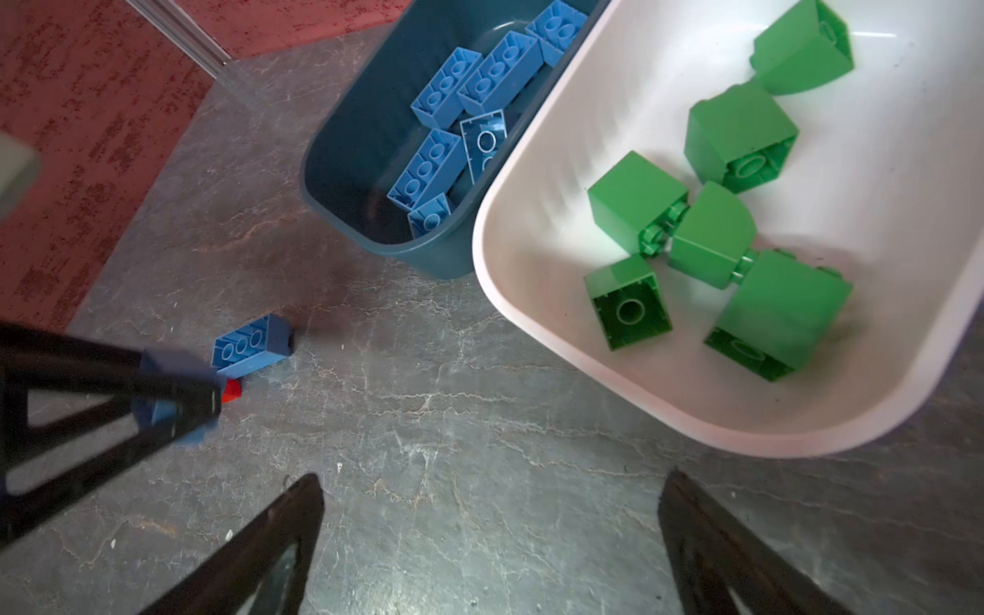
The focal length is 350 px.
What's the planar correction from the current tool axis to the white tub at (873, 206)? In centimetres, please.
Right 18.5 cm / up 5.0 cm
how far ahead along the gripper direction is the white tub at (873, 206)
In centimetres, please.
~10.1 cm
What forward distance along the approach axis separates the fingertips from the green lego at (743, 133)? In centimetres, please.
~11.9 cm
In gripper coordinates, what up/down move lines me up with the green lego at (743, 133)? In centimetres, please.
Up 7.9 cm
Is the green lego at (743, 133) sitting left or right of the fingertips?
Right
